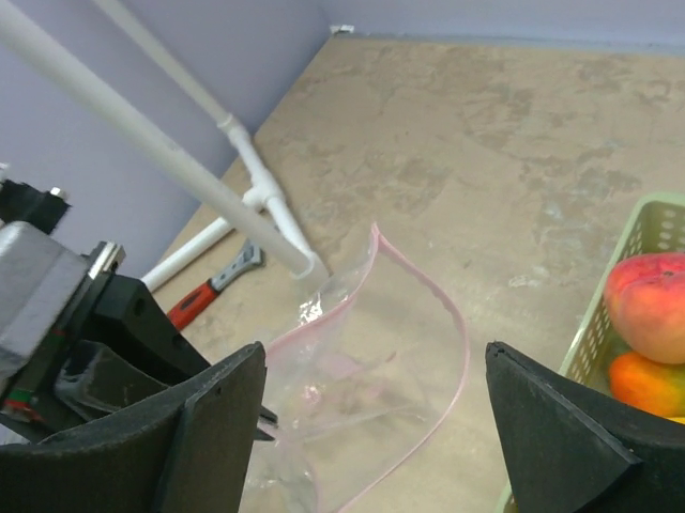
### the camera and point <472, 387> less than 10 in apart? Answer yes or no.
No.

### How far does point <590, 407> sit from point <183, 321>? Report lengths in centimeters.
About 63.3 cm, straight-line.

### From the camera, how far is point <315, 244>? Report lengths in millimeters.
624 mm.

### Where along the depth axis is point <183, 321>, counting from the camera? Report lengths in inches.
I'd estimate 25.7 in.

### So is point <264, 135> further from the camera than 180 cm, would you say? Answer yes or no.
No.

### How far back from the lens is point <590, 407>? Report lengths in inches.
Approximately 3.2 in.

